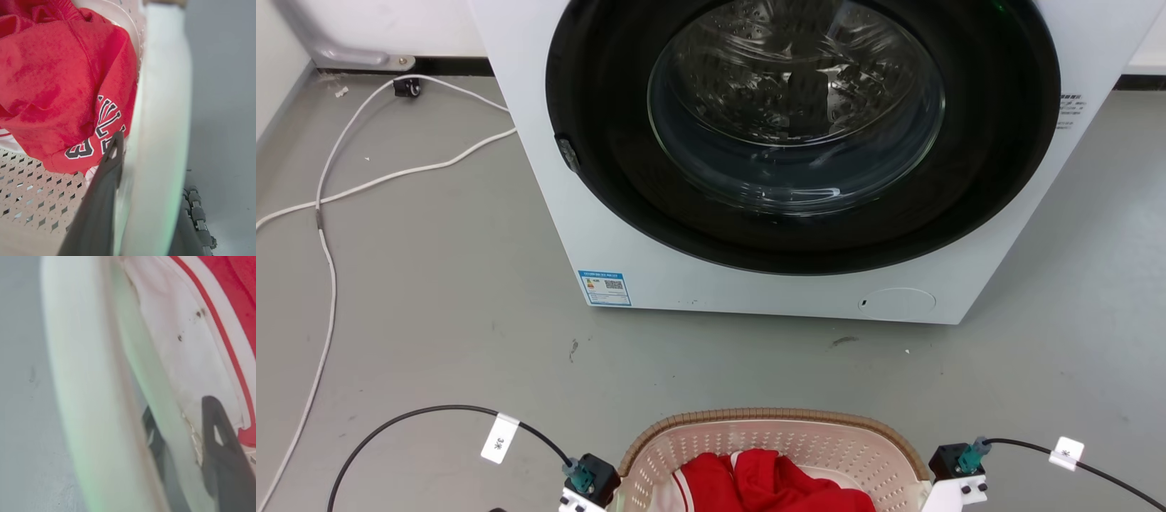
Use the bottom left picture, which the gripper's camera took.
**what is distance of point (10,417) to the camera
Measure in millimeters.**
416 mm or so.

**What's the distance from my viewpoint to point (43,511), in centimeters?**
Somewhere near 42 cm.

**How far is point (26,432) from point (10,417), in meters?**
My estimate is 0.03 m.

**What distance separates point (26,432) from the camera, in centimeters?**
Estimated at 41 cm.

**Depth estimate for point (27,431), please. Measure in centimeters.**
Somewhere near 41 cm.

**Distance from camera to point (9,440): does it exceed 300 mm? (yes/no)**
Yes.

